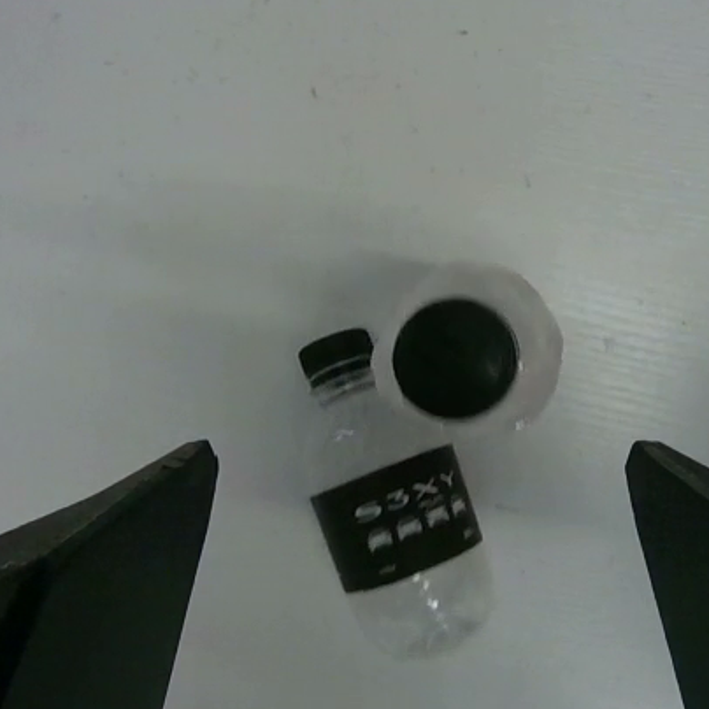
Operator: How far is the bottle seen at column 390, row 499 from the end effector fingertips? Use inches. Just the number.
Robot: 4.6
